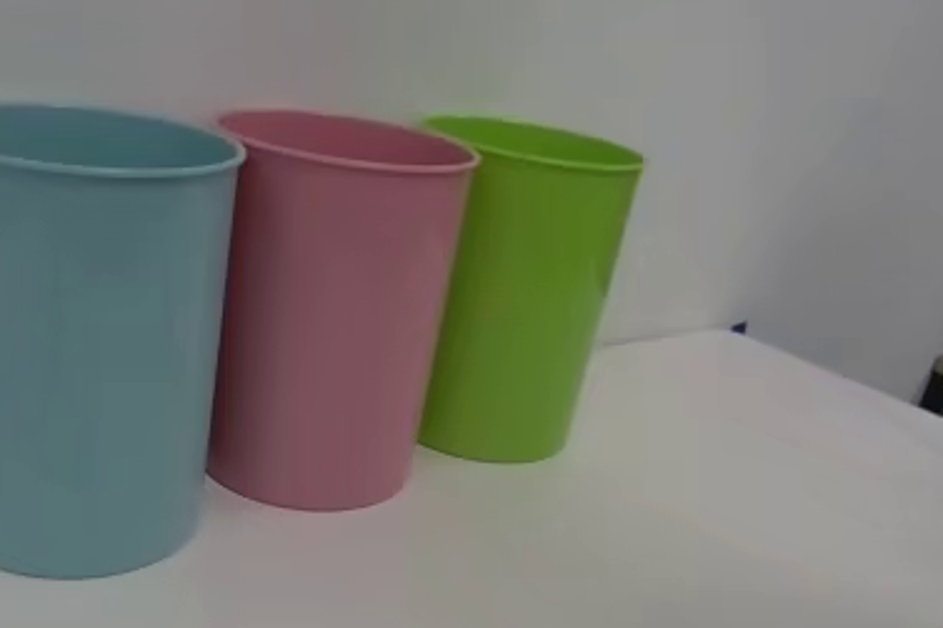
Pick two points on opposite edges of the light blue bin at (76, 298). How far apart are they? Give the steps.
Physical size ≈ 26.6 cm
Edge pixels: (77, 108), (77, 576)
Size in pixels = 576 − 108 = 468 px
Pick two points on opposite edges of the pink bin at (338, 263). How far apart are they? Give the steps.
Physical size ≈ 26.5 cm
Edge pixels: (303, 505), (351, 118)
Size in pixels = √((351 − 303)² + (505 − 118)²) = 390 px
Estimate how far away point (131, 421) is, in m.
0.50
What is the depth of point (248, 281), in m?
0.57
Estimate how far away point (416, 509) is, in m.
0.65
